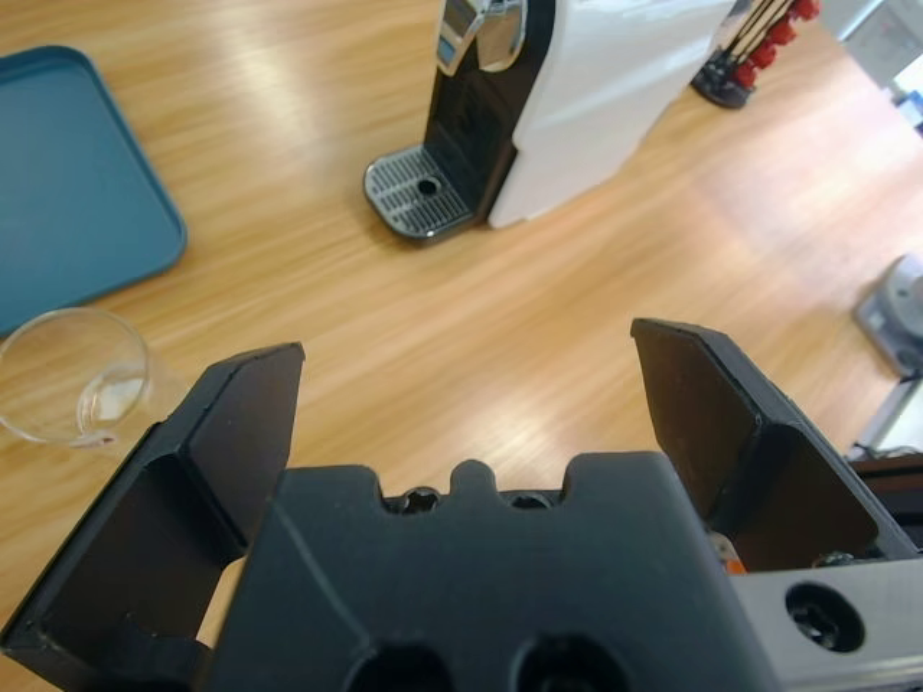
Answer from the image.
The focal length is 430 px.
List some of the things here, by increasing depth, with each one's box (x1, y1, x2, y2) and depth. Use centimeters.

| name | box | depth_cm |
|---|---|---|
| white coffee machine | [365, 0, 736, 241] | 26.9 |
| clear glass cup | [0, 309, 187, 454] | 28.2 |
| blue tray | [0, 46, 186, 334] | 31.3 |

